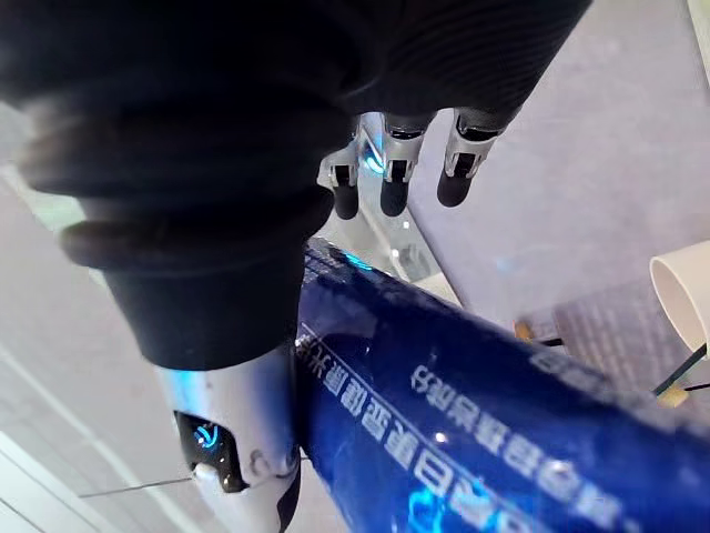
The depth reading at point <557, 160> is 37.9 centimetres.
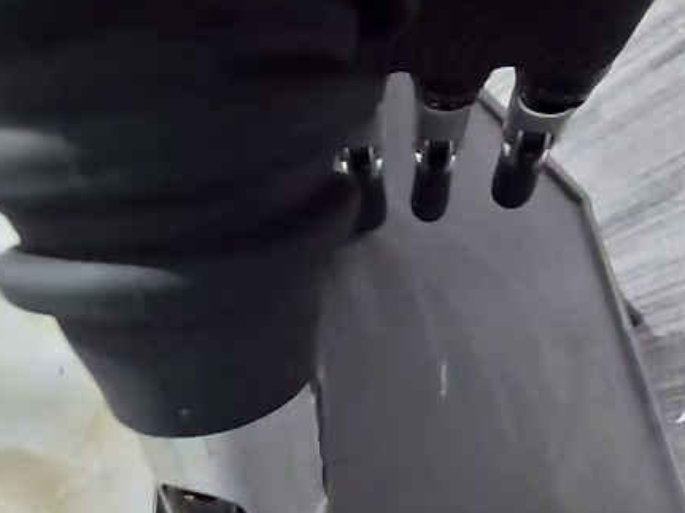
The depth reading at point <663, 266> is 58.4 centimetres.
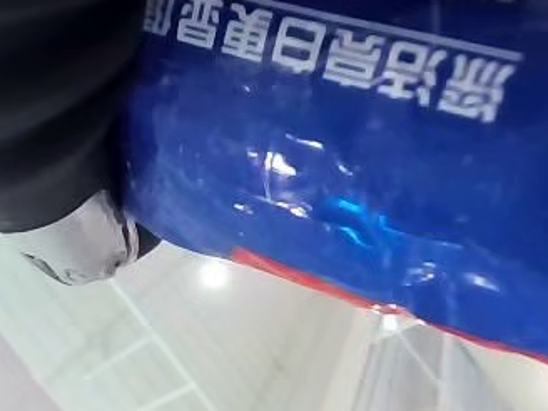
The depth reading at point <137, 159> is 7.5 centimetres.
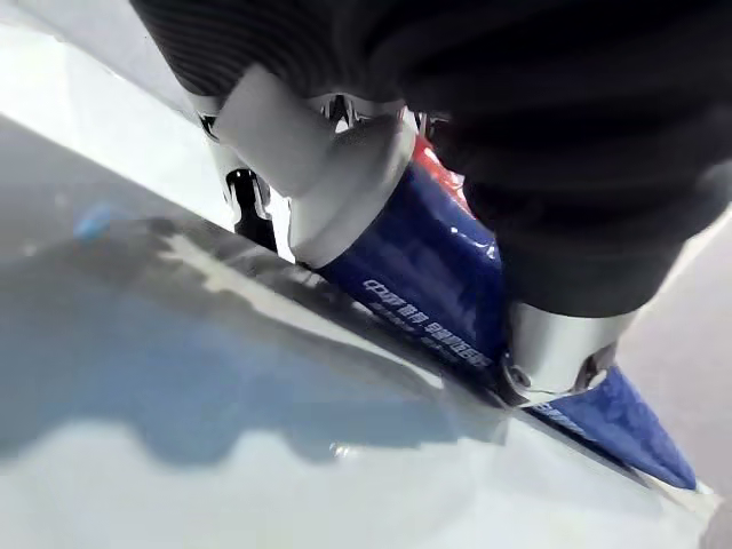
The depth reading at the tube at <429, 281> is 9.4 centimetres.
